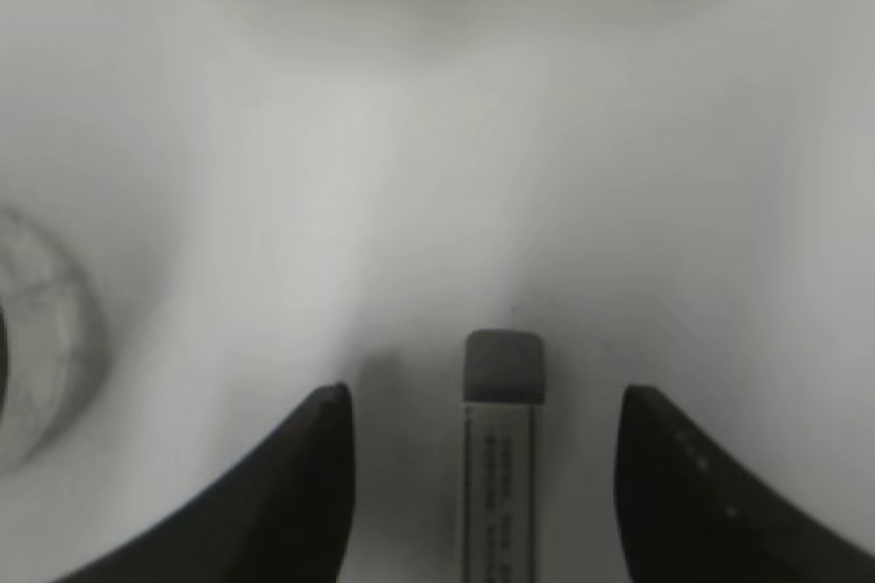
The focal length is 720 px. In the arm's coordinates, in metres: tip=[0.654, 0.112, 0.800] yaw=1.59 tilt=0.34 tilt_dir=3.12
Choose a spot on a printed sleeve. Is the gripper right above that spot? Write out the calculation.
Printed sleeve: at (503, 485)
Where the gripper would land: (481, 439)
Error right in the image ≈ 0.004 m
Error up in the image ≈ -0.008 m
Image right, in the arm's axes = (cos(yaw), sin(yaw)) = (cos(1.59), sin(1.59)) = (-0.019, 1.000)
Image up, in the arm's axes = (-sin(yaw), cos(yaw)) = (-1.000, -0.019)
Move = error right × image right + error up × image up = 0.004 × (-0.019, 1.000) + (-0.008) × (-1.000, -0.019) = (0.008, 0.004) m
Target = tip + move = (0.654, 0.112) + (0.008, 0.004) = (0.662, 0.116) m
Length of the move = √(0.008² + 0.004²) = 0.009 m
Lined up (within 0.02 m)? 0.009 < 0.02, so yes
